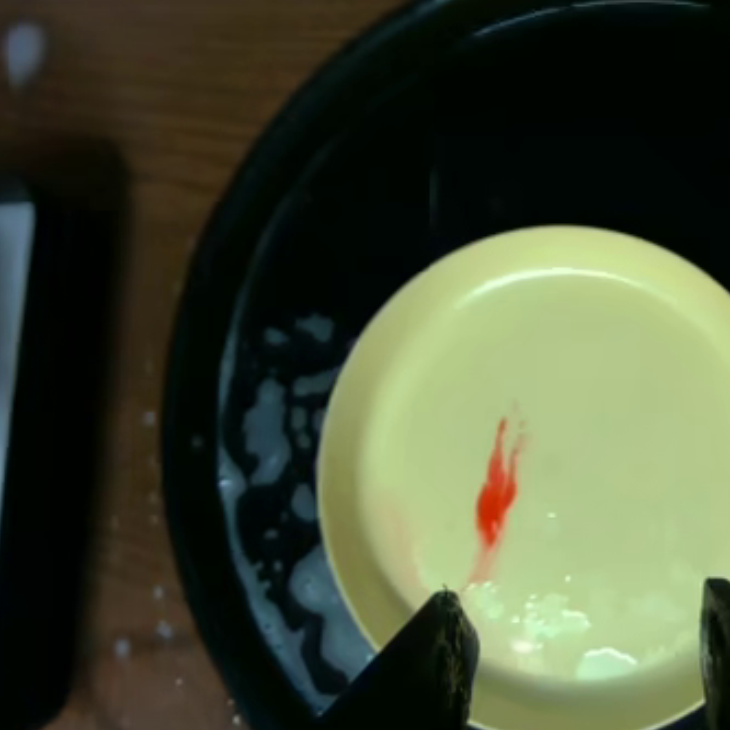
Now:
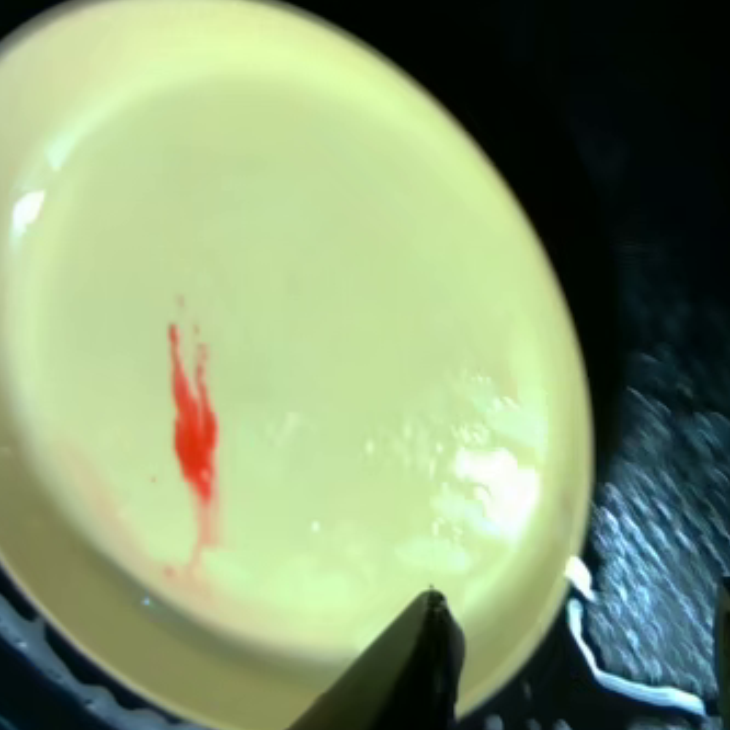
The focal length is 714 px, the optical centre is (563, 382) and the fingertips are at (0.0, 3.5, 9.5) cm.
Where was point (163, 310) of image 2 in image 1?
[500, 408]
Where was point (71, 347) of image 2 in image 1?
[420, 424]
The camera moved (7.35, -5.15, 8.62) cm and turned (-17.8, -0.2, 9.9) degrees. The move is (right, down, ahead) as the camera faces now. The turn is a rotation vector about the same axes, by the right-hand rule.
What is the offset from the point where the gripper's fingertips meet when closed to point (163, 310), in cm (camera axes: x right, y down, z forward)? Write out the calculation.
In image 1: (500, 408)
Lens distortion: small
With the camera's turn undone = (500, 408) rotated by (17.8, 0.2, -9.9) degrees = (486, 193)
Shift in x = 486 - 163 = 323 px
Pixels from centre = 486 - 563 = -77 px
Depth = (focal length * move right - pixels from centre * move ahead) / shift = (714 * 7.35 - (-77) * 8.62) / 323 = (5247.9 - (-663.74)) / 323 = 5911.64 / 323 = 18.3 cm
Right of the camera: about -10.4 cm
Down from the camera: about -1.9 cm
Offset = (right, down, depth) - fingertips = (-10.4, -1.9, 18.3) - (0.0, 3.5, 9.5) = (-10.4, -5.4, 8.8) cm
If I closed now, would that point be between the fingertips? no
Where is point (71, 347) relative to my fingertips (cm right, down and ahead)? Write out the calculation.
In image 1: (420, 424)
Lens distortion: small
With the camera's turn undone = (420, 424) rotated by (17.8, 0.2, -9.9) degrees = (409, 224)
Shift in x = 409 - 71 = 338 px
Pixels from centre = 409 - 563 = -154 px
Depth = (focal length * move right - pixels from centre * move ahead) / shift = (714 * 7.35 - (-154) * 8.62) / 338 = (5247.9 - (-1327.48)) / 338 = 6575.38 / 338 = 19.5 cm
Right of the camera: about -13.6 cm
Down from the camera: about -1.0 cm
Offset = (right, down, depth) - fingertips = (-13.6, -1.0, 19.5) - (0.0, 3.5, 9.5) = (-13.6, -4.5, 10.0) cm
If I closed now, would that point be between the fingertips? no
